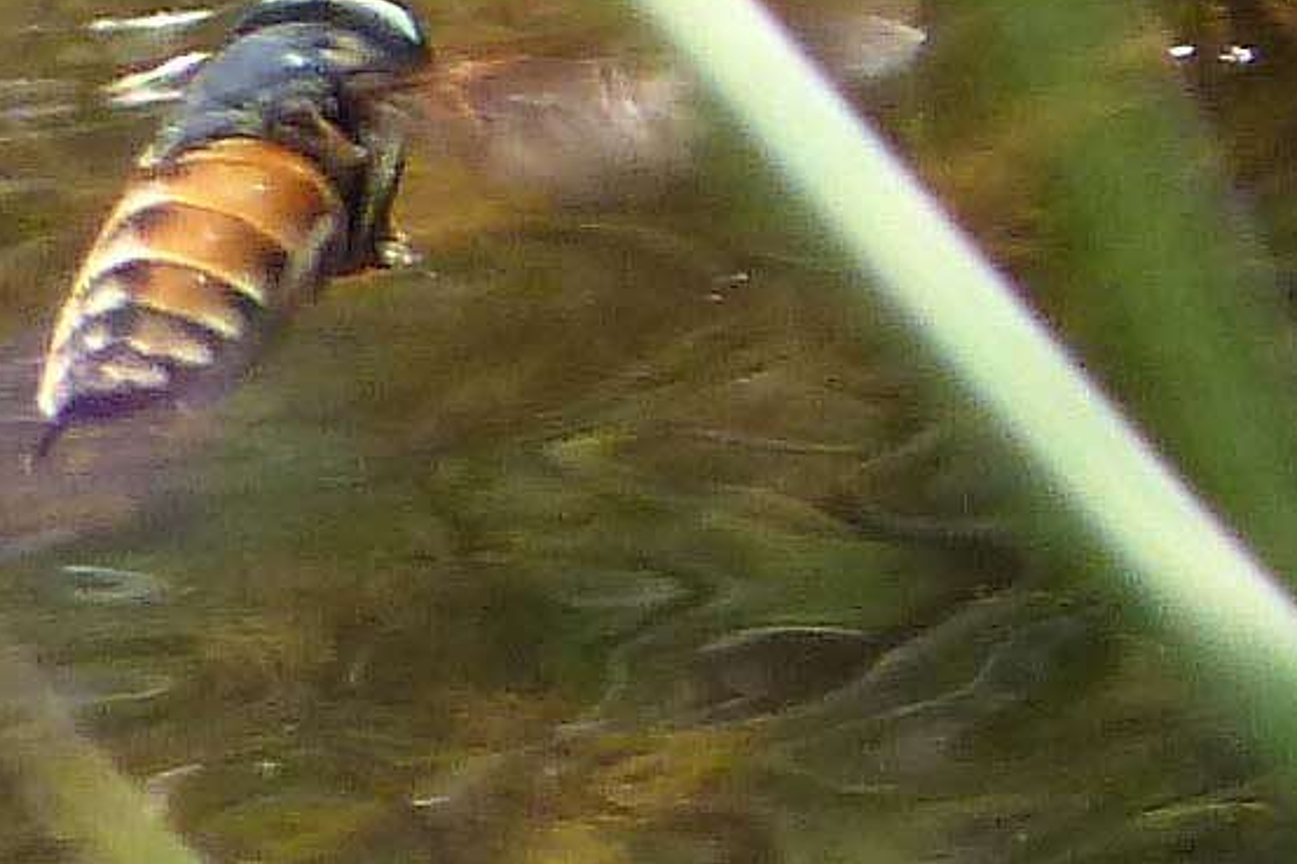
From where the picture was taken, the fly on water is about 20.0cm away.
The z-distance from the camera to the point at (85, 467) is 20.8cm.
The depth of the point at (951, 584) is 19.4cm.
